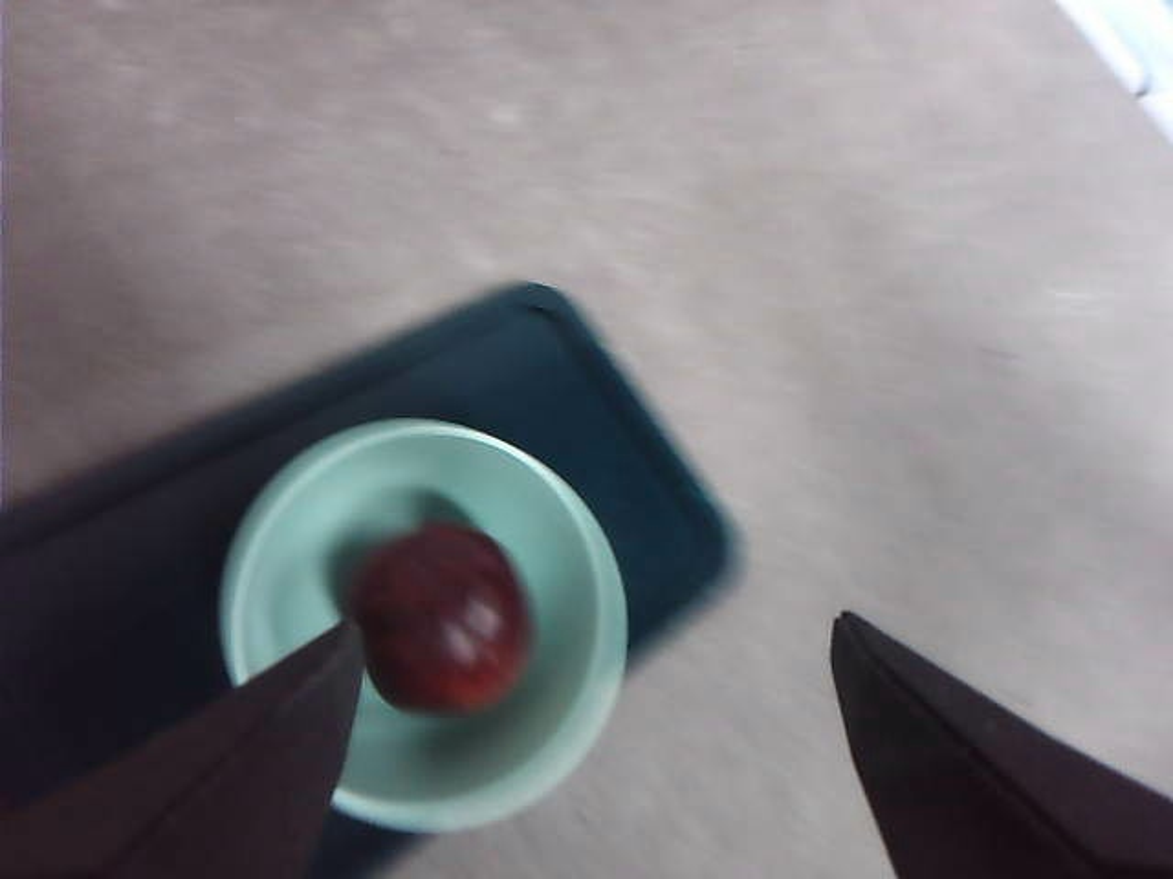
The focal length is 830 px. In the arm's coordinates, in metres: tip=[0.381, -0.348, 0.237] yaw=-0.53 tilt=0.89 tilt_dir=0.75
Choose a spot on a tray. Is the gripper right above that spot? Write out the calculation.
Tray: at (112, 559)
Where the gripper would land: (411, 777)
Gap right in the image ≈ -0.109 m
Gap up in the image ≈ 0.066 m
Image right, in the arm's axes = (cos(yaw), sin(yaw)) = (cos(-0.53), sin(-0.53)) = (0.863, -0.506)
Image up, in the arm's axes = (-sin(yaw), cos(yaw)) = (0.506, 0.863)
Move = gap right × image right + gap up × image up = -0.109 × (0.863, -0.506) + 0.066 × (0.506, 0.863) = (-0.061, 0.112) m
New position = tip + move = (0.381, -0.348) + (-0.061, 0.112) = (0.320, -0.236) m
Length of the move = √((-0.061)² + 0.112²) = 0.128 m
Lined up (within 0.02 m)? 0.128 ≥ 0.02, so no
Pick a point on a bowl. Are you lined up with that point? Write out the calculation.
Bowl: at (376, 480)
Where the gripper would land: (411, 777)
Gap right in the image ≈ -0.028 m
Gap up in the image ≈ 0.094 m
Image right, in the arm's axes = (cos(yaw), sin(yaw)) = (cos(-0.53), sin(-0.53)) = (0.863, -0.506)
Image up, in the arm's axes = (-sin(yaw), cos(yaw)) = (0.506, 0.863)
Move = gap right × image right + gap up × image up = -0.028 × (0.863, -0.506) + 0.094 × (0.506, 0.863) = (0.023, 0.095) m
New position = tip + move = (0.381, -0.348) + (0.023, 0.095) = (0.404, -0.253) m
Length of the move = √(0.023² + 0.095²) = 0.098 m
Lined up (within 0.02 m)? 0.098 ≥ 0.02, so no
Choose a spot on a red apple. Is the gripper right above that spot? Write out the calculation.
Red apple: at (437, 599)
Where the gripper would land: (411, 777)
Gap right in the image ≈ -0.006 m (as if seen from straight overhead; perspective puts the point's pixel right of the landing spot)
Gap up in the image ≈ 0.046 m
Image right, in the arm's axes = (cos(yaw), sin(yaw)) = (cos(-0.53), sin(-0.53)) = (0.863, -0.506)
Image up, in the arm's axes = (-sin(yaw), cos(yaw)) = (0.506, 0.863)
Move = gap right × image right + gap up × image up = -0.006 × (0.863, -0.506) + 0.046 × (0.506, 0.863) = (0.018, 0.043) m
New position = tip + move = (0.381, -0.348) + (0.018, 0.043) = (0.399, -0.305) m
Length of the move = √(0.018² + 0.043²) = 0.047 m
Lined up (within 0.02 m)? 0.047 ≥ 0.02, so no
